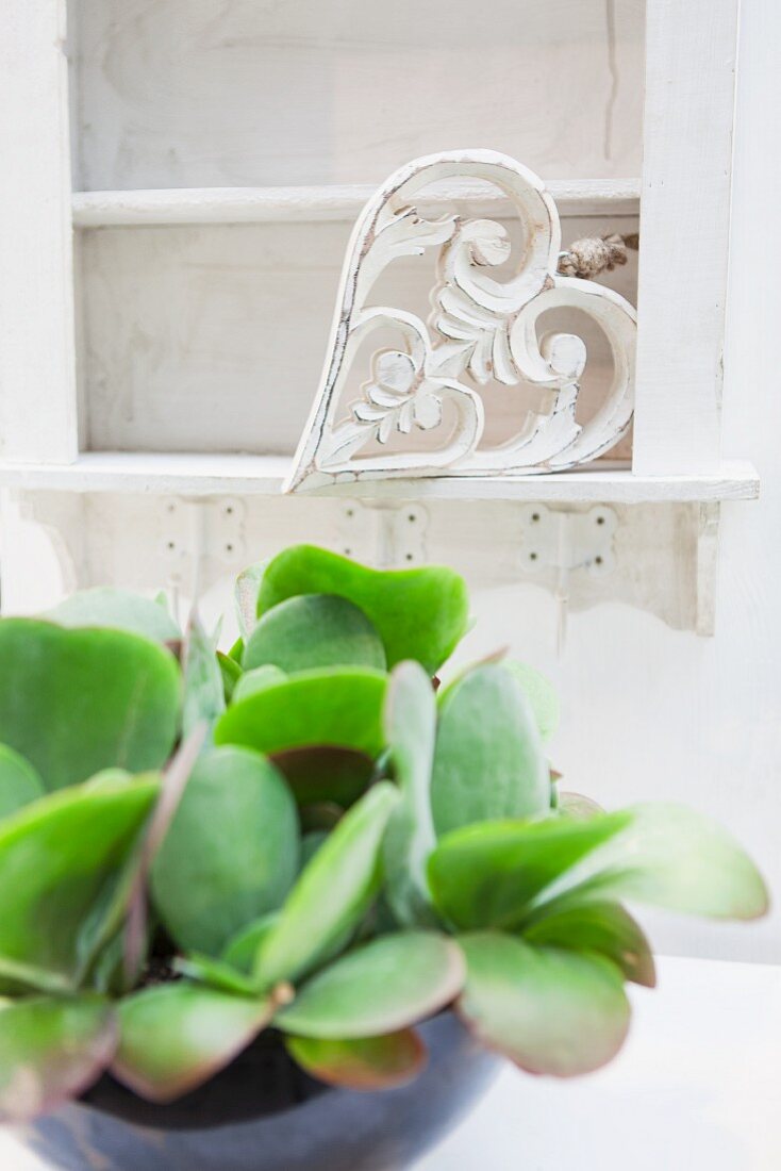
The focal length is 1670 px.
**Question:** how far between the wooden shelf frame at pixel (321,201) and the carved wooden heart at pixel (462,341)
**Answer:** 127 mm

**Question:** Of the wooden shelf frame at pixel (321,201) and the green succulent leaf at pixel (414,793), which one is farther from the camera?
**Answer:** the wooden shelf frame

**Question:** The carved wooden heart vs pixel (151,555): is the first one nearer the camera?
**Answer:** yep

